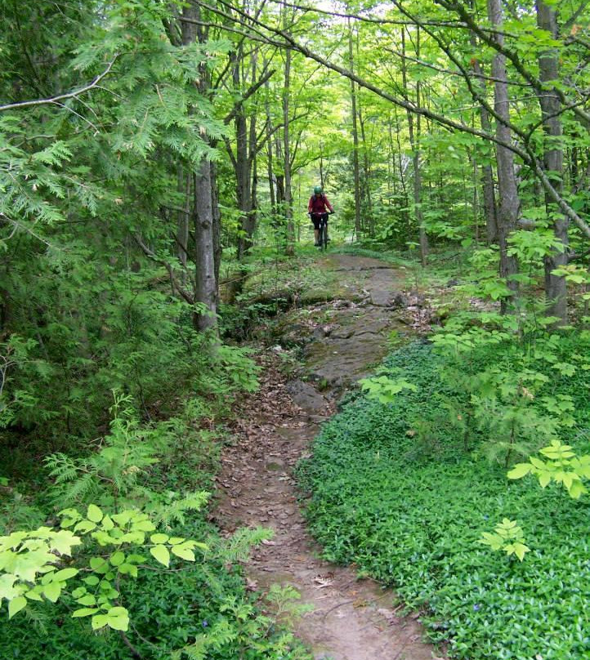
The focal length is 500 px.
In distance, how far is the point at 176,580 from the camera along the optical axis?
13.5 ft

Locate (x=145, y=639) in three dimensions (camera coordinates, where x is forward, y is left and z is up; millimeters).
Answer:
(3496, 1038, -2158)

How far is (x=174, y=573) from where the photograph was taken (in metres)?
4.17

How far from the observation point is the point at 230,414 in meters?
8.17

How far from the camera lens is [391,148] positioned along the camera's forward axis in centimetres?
2255

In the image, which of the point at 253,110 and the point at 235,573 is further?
the point at 253,110

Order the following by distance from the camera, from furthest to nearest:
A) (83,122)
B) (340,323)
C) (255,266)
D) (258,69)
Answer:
(258,69), (255,266), (340,323), (83,122)

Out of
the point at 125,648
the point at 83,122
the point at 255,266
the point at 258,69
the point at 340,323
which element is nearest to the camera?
the point at 125,648

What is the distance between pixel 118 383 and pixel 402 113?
1746 cm

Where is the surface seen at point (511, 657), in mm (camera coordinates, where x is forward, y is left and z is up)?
(3230, -1390, -2104)

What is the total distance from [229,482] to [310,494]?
1084mm

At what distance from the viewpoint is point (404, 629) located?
3869 mm

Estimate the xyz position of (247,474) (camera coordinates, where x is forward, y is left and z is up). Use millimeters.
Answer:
(6840, 651, -1963)

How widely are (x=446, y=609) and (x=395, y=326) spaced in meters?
7.41

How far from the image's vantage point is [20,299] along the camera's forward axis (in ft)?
15.9

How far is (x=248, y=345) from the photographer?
11.7 m

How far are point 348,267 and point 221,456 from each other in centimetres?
969

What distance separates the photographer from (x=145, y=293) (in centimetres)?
640

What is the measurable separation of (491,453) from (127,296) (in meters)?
4.53

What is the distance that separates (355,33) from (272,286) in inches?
536

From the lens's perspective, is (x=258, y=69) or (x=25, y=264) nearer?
(x=25, y=264)

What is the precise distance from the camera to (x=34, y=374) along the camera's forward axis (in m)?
5.15

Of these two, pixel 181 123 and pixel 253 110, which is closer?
pixel 181 123
